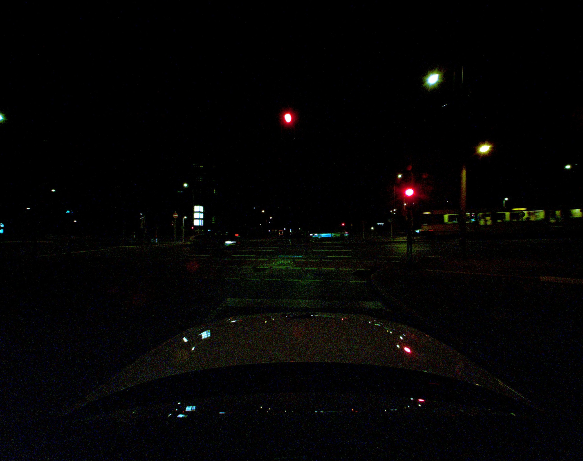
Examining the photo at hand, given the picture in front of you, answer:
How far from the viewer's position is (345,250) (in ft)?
53.2

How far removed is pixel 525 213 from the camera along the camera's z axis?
2249 centimetres

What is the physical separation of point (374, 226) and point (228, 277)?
191 ft

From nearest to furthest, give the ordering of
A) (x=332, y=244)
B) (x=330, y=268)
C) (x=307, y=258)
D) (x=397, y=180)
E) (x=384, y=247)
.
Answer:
(x=330, y=268) < (x=307, y=258) < (x=384, y=247) < (x=332, y=244) < (x=397, y=180)

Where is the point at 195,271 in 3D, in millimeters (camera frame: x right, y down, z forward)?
(-3848, 1598, 8358)

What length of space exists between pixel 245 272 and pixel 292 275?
181cm

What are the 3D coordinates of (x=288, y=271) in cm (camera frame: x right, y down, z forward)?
(-27, 159, 838)

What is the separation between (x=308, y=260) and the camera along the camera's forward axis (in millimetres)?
11532

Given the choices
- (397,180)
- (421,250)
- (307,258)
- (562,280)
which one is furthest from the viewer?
(397,180)

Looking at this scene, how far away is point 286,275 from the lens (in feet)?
25.3

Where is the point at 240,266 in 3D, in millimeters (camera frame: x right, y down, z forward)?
(-2369, 1599, 9383)

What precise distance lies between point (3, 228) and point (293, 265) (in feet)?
288

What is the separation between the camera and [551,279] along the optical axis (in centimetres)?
590

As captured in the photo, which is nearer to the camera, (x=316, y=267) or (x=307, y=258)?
(x=316, y=267)

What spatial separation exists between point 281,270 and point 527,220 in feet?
101

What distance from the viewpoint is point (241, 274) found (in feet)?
25.4

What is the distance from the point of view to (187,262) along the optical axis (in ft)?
35.8

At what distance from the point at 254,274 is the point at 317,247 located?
11817 mm

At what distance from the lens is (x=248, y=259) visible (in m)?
11.6

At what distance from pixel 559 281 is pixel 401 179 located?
1895 inches

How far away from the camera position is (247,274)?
7629 millimetres

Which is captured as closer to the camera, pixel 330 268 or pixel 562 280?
pixel 562 280
